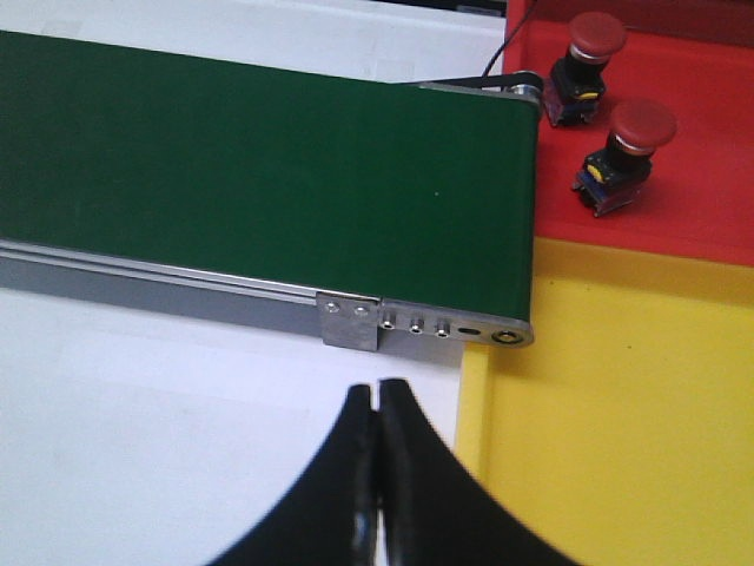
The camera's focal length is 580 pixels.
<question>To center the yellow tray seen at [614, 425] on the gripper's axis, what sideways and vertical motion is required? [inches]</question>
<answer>5.3 in right / 5.2 in down.</answer>
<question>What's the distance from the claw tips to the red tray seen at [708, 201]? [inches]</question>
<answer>Approximately 15.2 in.</answer>
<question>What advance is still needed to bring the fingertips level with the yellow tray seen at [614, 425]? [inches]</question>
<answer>Approximately 7.4 in.</answer>
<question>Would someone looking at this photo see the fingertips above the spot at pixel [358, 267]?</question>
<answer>No.</answer>
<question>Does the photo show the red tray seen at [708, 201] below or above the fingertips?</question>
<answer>Above.</answer>
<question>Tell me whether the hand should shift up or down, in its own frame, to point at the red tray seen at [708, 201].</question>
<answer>Down.</answer>
